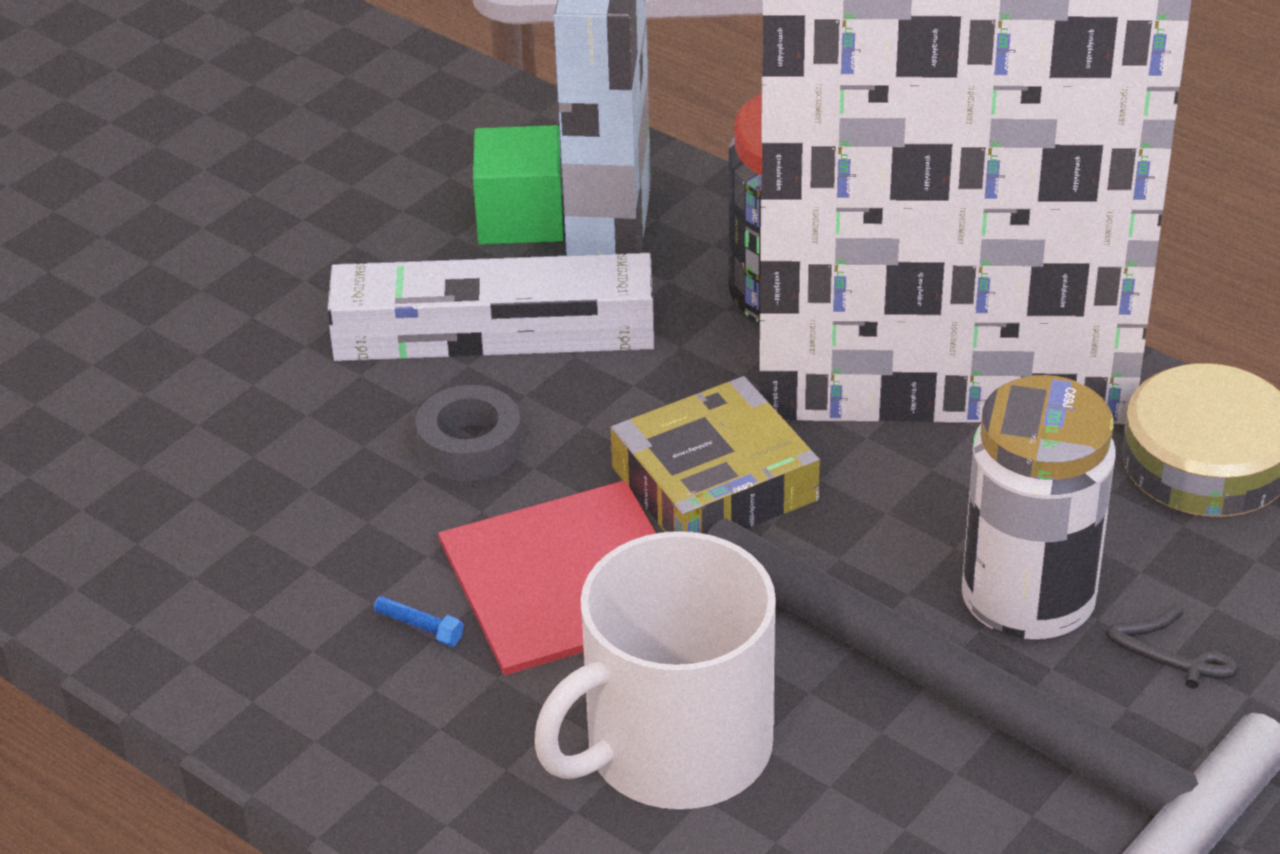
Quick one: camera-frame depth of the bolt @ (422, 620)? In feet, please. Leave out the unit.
4.1
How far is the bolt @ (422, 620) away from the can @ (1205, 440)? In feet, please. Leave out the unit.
1.3
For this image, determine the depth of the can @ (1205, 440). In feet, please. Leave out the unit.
4.2
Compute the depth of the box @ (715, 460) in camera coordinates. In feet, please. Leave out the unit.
4.3
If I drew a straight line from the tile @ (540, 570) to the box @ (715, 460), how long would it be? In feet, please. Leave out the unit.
0.3
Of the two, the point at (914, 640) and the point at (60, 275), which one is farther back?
point at (60, 275)
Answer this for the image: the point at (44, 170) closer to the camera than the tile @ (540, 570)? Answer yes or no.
No
